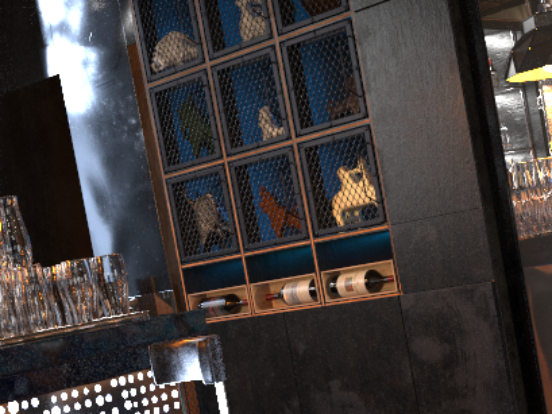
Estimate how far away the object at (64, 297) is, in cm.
375.7
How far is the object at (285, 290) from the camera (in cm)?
535.3
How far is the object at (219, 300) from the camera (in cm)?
564.1
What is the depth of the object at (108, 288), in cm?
371.2
